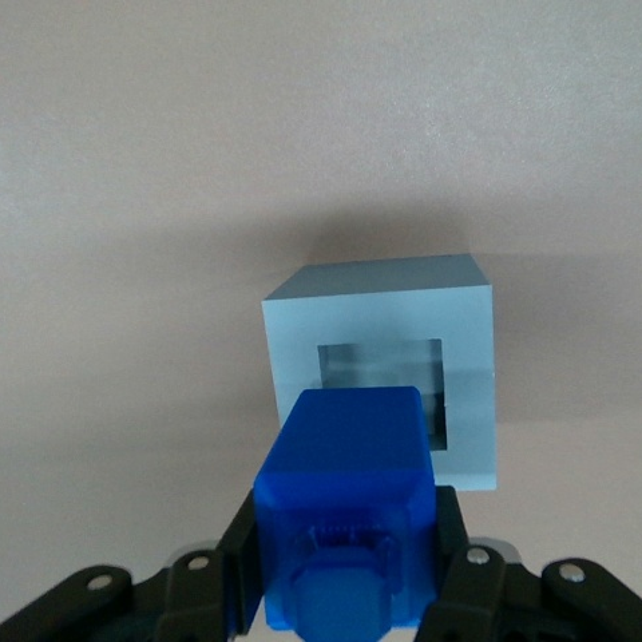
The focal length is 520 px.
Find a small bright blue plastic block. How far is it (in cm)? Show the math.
Pixel: (345, 488)
Opposite edges: (256, 517), (435, 513)
Apparent size = √((435 − 256)² + (517 − 513)²) = 179 px
True size ≈ 4.5 cm
Depth = focal length × true size / apparent size = 520 × 4.5 / 179 = 13.1 cm
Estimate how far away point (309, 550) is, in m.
0.124
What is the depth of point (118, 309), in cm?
29.2
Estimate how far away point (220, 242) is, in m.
0.279
